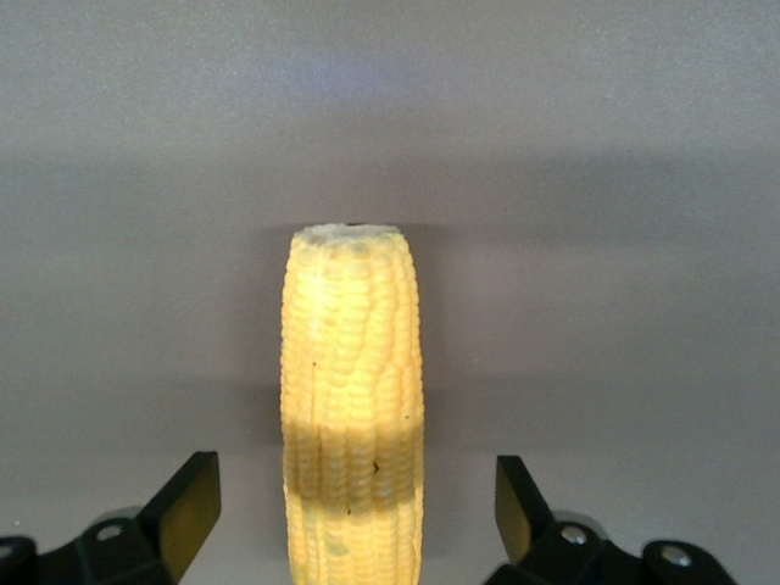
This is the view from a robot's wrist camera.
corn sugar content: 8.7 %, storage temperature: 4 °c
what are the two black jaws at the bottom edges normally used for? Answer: gripping and picking things up
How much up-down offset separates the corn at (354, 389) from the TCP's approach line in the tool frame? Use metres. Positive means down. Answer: -0.035
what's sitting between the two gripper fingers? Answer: an ear of corn
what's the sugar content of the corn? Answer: the corn's sugar content is 8.7 %.
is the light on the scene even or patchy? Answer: patchy, with bright areas and shadow bands
